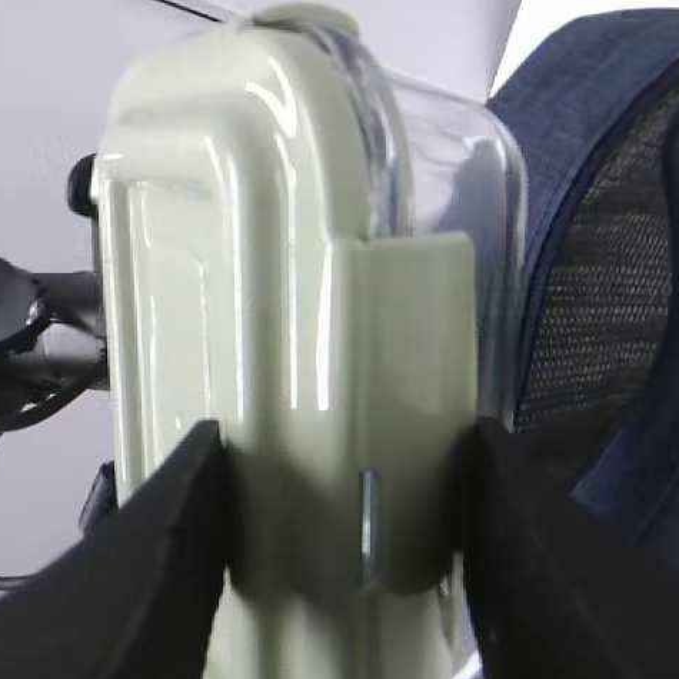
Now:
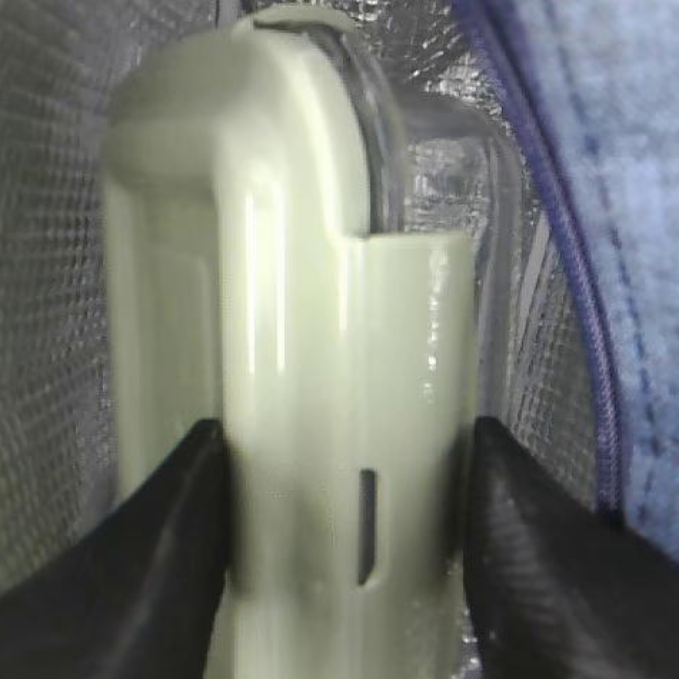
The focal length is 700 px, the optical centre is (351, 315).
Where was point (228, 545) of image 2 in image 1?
on the gripper
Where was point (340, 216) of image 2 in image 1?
moved
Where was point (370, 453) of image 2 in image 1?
moved
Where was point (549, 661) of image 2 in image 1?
on the gripper
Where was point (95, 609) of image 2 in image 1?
on the gripper
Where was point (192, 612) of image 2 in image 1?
on the gripper
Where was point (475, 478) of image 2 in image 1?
on the gripper
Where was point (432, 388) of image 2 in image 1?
moved
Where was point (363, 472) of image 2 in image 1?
moved
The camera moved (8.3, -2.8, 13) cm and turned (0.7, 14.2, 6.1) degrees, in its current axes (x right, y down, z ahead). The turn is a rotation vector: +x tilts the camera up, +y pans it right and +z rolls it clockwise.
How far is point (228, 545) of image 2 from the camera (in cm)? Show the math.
Match in image 1: it moves with the camera, so can't triangulate
Depth by eye ≈ 10.6 cm
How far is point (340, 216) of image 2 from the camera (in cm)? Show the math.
Match in image 1: it moved, so can't triangulate
Depth by eye ≈ 9.2 cm
